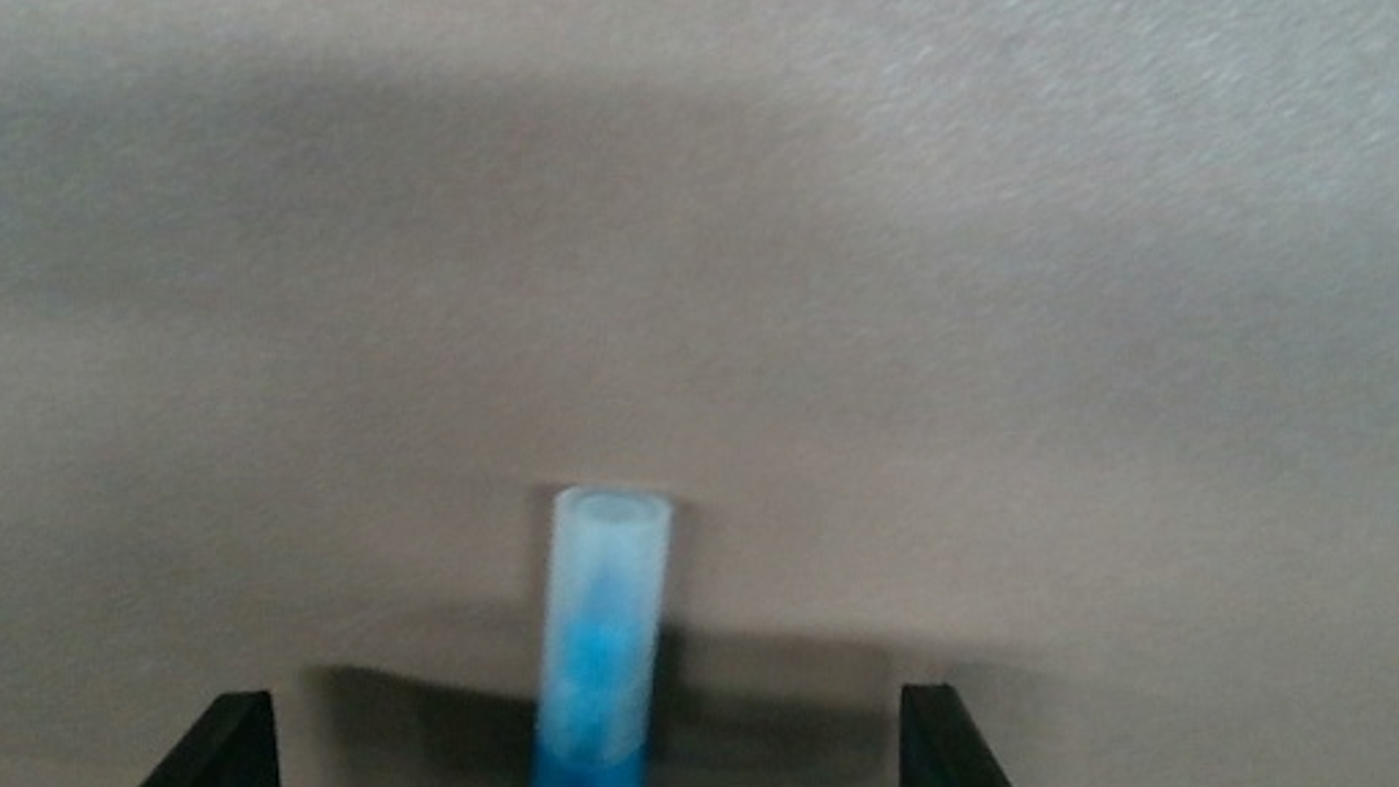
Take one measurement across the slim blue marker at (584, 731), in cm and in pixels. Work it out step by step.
Real span ≈ 1.5 cm
Edge pixels: (537, 727), (646, 738)
Apparent span = √((646 − 537)² + (738 − 727)²) = 110 px
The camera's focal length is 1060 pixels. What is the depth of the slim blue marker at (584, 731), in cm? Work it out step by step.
Depth = focal length × real span ÷ apparent span = 1060 × 1.5 ÷ 110 = 14.5 cm
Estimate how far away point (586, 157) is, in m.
0.135
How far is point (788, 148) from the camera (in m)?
0.134
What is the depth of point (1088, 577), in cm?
14.5
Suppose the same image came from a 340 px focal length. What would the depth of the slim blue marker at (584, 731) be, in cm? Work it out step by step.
Depth = focal length × real span ÷ apparent span = 340 × 1.5 ÷ 110 = 4.6 cm
